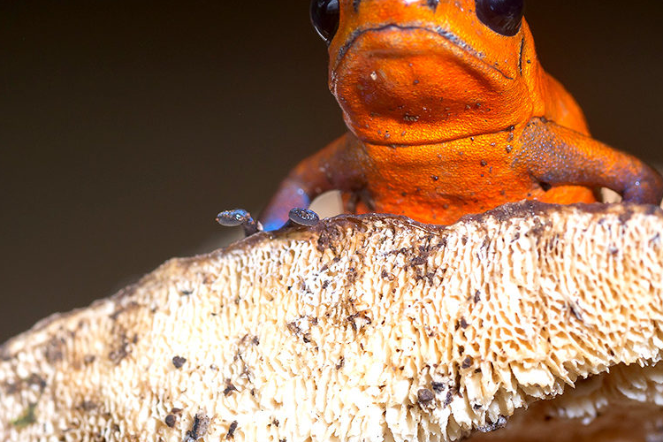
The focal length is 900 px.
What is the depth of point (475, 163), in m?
0.03
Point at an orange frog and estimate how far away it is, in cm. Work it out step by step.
Position in the image: (445, 104)
Opposite edges: (313, 23), (659, 191)
Size in the image = sqrt((659 - 313)^2 + (191 - 23)^2) = 385 px
True size: about 1.3 cm
Depth = focal length * true size / size in the image = 900 * 1.3 / 385 = 3.0 cm
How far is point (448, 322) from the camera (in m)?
0.02
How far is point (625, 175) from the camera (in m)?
0.03
